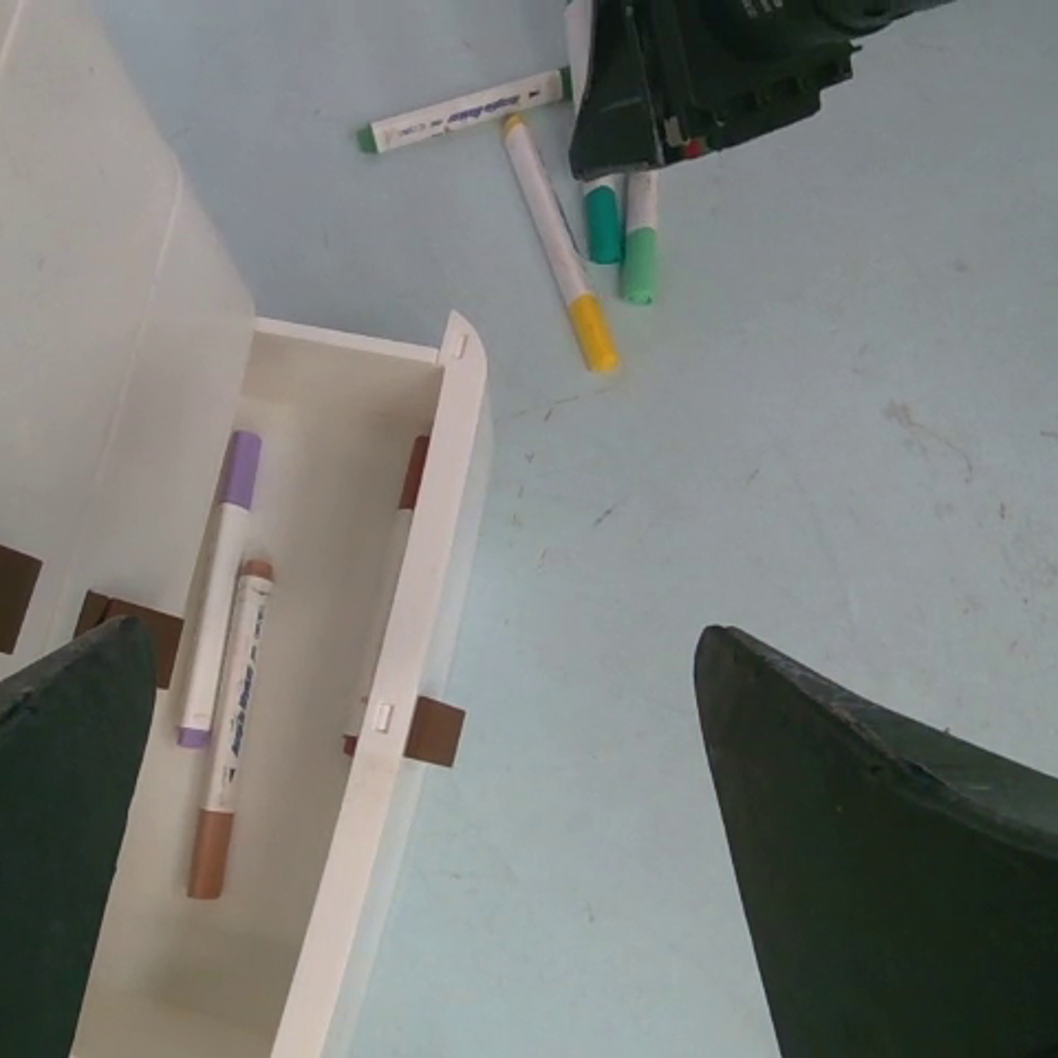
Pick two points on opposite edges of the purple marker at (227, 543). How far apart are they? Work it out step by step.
Physical size ≈ 12.1 cm
Edge pixels: (191, 745), (247, 433)
Apparent size = √((247 − 191)² + (745 − 433)²) = 317 px
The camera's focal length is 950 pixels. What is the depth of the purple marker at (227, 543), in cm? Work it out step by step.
Distance from the camera = focal length × physical size / apparent size = 950 × 12.1 / 317 = 36.3 cm
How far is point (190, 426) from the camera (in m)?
0.28
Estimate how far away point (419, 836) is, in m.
0.35
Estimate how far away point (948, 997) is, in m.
0.08
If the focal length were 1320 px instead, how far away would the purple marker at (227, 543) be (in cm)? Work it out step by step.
Distance from the camera = focal length × physical size / apparent size = 1320 × 12.1 / 317 = 50.4 cm
